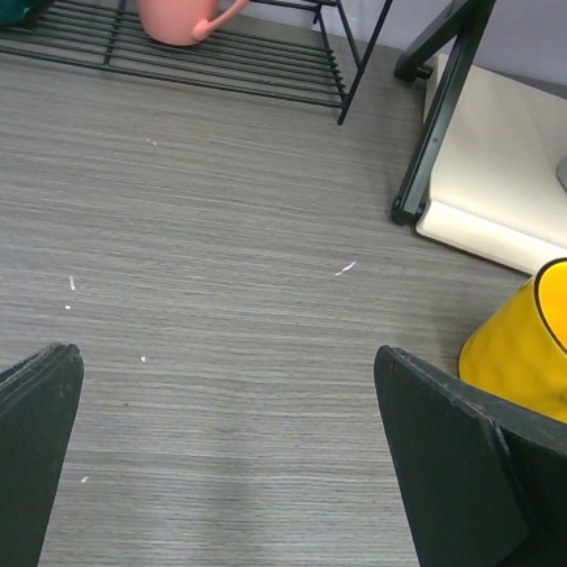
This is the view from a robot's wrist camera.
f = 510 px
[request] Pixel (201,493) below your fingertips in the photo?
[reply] Yes.
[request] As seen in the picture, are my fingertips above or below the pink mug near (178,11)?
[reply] In the picture, the fingertips are below the pink mug near (178,11).
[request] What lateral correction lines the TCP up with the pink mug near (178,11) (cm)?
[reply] Approximately 4.4cm to the left.
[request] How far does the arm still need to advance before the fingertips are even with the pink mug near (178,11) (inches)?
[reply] Still 14.9in.
